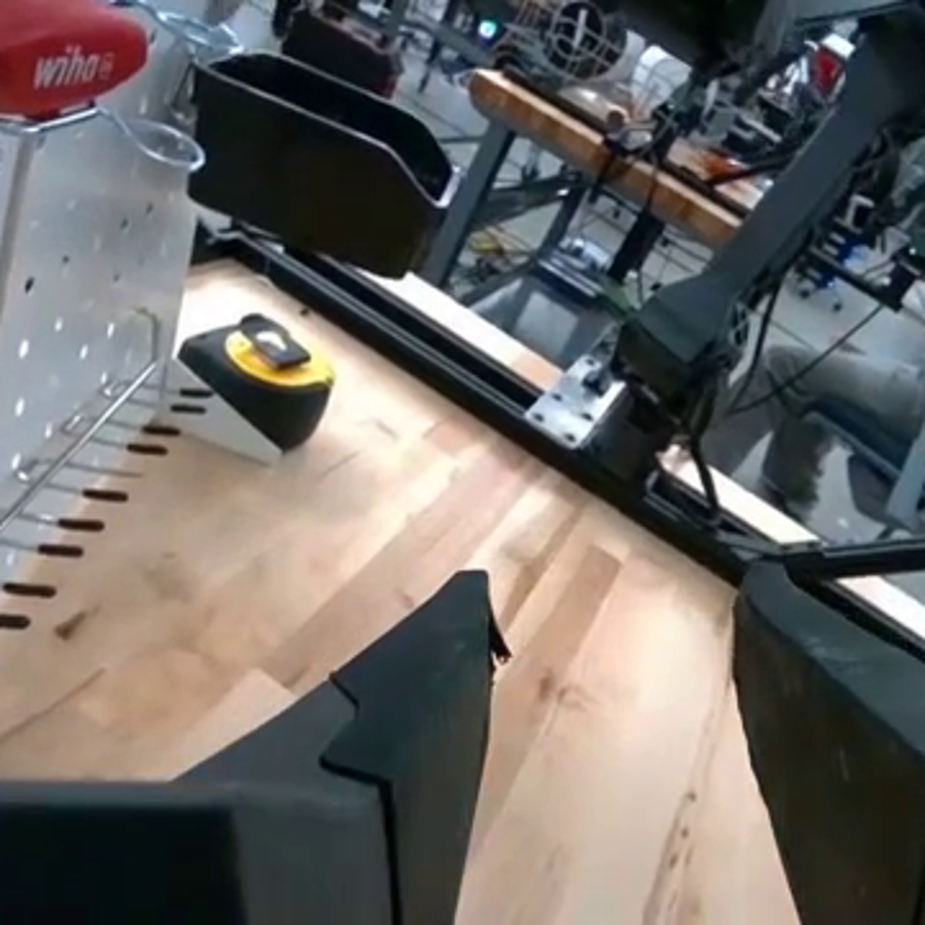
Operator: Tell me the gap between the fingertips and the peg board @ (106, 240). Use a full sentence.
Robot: The distance separating the peg board @ (106, 240) from the fingertips is 0.301 metres.
